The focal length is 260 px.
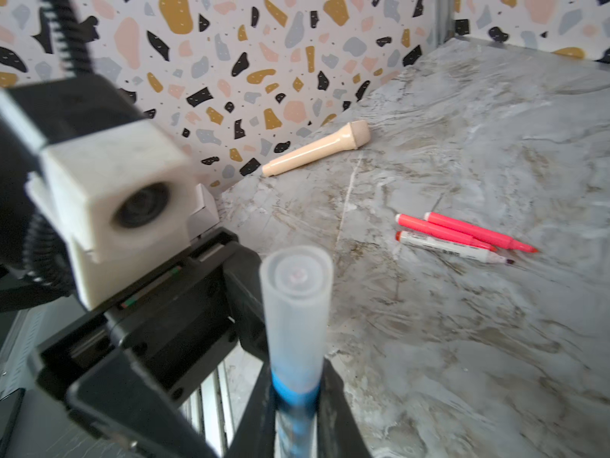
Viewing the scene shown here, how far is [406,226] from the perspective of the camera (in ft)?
1.222

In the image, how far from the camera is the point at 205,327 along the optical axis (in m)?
0.142

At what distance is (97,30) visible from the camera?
429 millimetres

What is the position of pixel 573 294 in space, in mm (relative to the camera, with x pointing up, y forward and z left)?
(-62, 268, -271)

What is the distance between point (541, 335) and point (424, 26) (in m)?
0.675

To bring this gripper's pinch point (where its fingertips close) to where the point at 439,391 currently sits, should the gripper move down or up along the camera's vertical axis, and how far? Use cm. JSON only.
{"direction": "down", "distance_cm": 10.2}

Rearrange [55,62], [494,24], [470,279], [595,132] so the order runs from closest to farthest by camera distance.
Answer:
1. [470,279]
2. [595,132]
3. [55,62]
4. [494,24]

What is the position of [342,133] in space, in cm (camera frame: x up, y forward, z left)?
(17.0, 49.3, -7.1)

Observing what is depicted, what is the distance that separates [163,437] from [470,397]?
0.919 ft

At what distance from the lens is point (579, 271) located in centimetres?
27.6

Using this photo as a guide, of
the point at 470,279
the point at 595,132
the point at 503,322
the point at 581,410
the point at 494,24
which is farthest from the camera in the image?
the point at 494,24

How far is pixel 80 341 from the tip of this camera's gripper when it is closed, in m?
0.089

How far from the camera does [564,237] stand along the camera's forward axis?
299 millimetres

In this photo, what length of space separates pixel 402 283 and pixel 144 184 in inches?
12.82

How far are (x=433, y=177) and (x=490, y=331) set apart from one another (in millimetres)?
221

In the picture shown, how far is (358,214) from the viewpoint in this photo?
0.424 m

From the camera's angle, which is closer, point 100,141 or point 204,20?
point 100,141

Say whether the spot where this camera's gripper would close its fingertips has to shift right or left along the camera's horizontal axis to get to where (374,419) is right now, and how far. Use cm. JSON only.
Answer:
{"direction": "right", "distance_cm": 7.5}

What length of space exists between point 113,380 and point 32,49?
602 mm

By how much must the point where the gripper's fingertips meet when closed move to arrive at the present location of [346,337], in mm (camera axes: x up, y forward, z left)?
(-77, 228, -54)

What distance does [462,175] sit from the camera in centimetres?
39.2

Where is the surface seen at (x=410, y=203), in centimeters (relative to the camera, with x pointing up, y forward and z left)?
(3.7, 39.8, -16.2)

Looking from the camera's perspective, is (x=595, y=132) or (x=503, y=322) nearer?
(x=503, y=322)

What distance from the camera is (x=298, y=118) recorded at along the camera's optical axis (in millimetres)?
652

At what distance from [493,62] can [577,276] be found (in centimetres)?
42.6

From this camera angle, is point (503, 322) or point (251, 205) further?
point (251, 205)

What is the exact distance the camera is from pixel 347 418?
68 millimetres
